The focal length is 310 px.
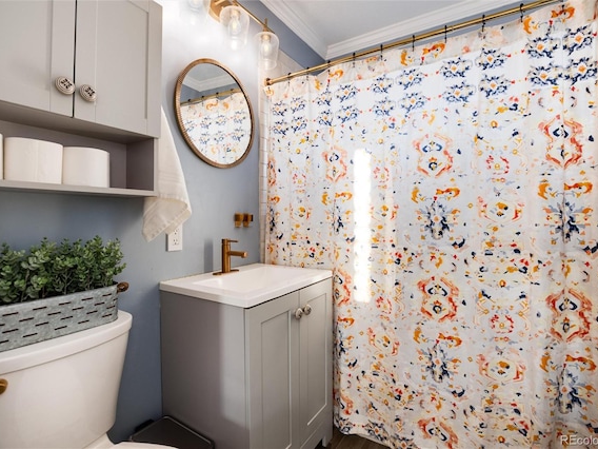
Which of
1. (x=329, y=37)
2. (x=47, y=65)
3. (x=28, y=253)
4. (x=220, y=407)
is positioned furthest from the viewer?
(x=329, y=37)

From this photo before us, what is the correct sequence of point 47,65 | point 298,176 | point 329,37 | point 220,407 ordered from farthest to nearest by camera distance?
point 329,37 → point 298,176 → point 220,407 → point 47,65

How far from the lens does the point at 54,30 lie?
86cm

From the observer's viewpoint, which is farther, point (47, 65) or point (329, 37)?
point (329, 37)

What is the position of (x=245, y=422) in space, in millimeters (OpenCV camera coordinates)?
(-200, 739, 1172)

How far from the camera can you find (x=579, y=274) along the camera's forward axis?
1.26 meters

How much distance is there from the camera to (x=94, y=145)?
1.15 m

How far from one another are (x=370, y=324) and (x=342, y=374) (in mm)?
346

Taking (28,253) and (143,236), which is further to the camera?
(143,236)

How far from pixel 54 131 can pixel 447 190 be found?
1588mm

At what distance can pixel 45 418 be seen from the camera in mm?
832

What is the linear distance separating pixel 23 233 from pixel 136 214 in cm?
39

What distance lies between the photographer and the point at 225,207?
1.77 m

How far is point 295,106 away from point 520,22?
111 cm

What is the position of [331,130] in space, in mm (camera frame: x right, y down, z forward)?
(179, -530, 1772)

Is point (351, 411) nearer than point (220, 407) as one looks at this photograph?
No

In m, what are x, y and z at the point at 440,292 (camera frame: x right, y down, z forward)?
(0.67, 0.32, 1.50)

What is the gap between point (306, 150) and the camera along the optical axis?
185 centimetres

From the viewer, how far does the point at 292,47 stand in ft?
7.43

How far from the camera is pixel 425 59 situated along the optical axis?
59.2 inches

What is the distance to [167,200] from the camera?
123 centimetres

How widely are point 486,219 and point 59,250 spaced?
5.48 feet

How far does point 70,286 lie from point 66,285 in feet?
0.05
